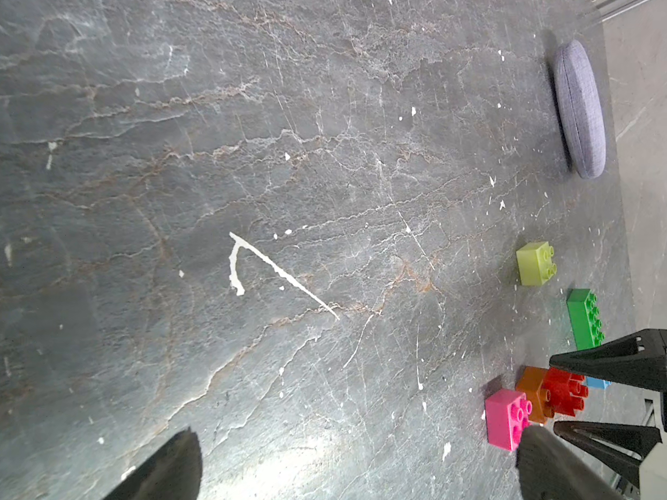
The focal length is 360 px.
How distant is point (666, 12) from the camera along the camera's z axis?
0.61 metres

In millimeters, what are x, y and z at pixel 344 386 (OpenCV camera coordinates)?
(6, 66, 187)

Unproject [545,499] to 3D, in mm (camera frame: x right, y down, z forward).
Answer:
(49, 53, 78)

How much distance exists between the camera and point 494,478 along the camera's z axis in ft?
0.89

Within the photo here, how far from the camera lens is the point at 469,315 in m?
0.27

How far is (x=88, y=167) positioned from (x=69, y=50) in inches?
1.45

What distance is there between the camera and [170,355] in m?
0.14

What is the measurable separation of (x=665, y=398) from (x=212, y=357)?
0.959ft

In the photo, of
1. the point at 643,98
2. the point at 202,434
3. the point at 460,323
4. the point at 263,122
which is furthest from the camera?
the point at 643,98

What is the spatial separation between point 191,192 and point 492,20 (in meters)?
0.34

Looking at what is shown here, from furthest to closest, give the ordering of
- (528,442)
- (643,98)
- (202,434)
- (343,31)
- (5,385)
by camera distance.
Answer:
(643,98) → (343,31) → (202,434) → (5,385) → (528,442)

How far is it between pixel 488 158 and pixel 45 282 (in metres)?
0.31

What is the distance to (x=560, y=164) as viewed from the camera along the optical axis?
42.7 centimetres

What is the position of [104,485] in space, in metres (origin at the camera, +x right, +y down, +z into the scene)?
(-0.074, 0.072, 0.123)

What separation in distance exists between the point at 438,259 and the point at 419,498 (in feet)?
0.46

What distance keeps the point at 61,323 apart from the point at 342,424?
126 millimetres

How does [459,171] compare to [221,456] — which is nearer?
[221,456]

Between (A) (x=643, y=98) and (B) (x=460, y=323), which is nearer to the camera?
(B) (x=460, y=323)

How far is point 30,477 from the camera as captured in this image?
0.369 feet

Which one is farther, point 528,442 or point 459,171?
point 459,171

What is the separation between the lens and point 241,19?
168mm

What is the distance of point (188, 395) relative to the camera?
141mm

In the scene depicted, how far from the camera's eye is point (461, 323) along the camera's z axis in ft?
0.85
